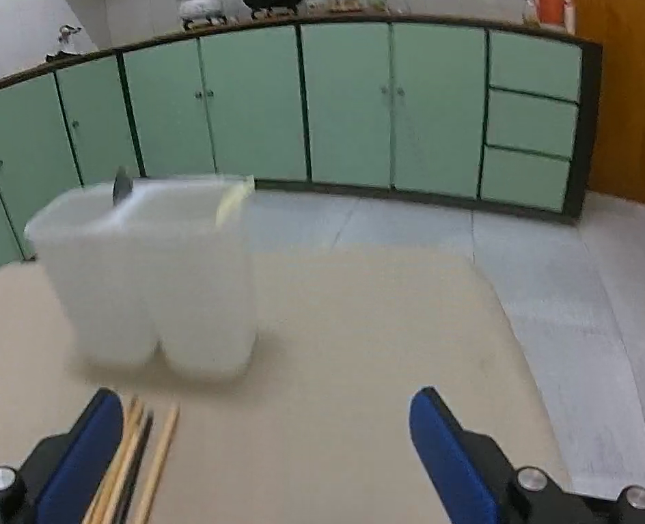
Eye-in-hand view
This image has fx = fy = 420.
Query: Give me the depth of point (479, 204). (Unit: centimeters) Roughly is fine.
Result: Around 166 cm.
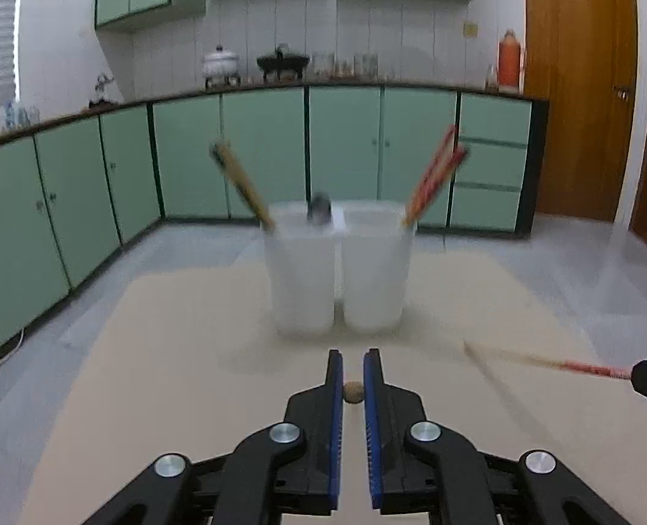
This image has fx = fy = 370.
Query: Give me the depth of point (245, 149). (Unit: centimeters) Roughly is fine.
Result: Around 186 cm.
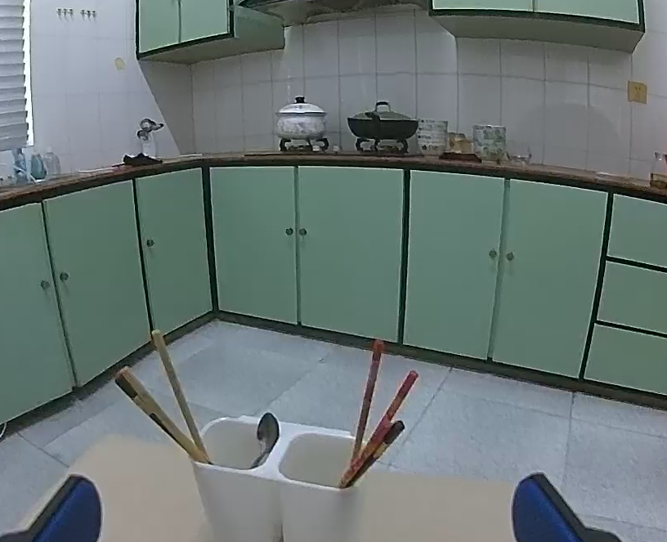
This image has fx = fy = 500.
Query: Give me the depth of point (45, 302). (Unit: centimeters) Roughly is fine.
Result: Around 148 cm.
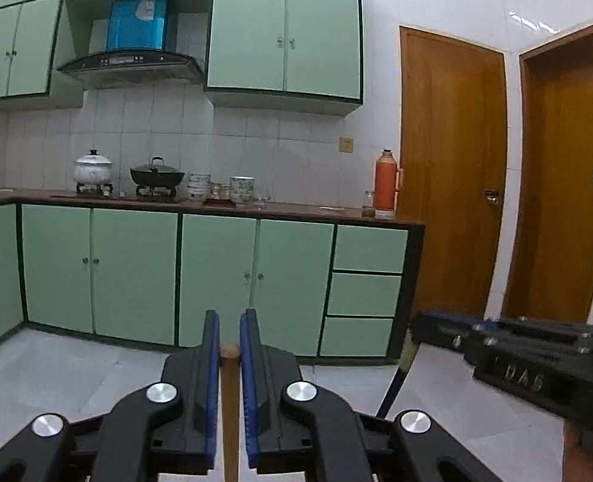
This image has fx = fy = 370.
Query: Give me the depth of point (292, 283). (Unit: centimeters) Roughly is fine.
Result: Around 177 cm.
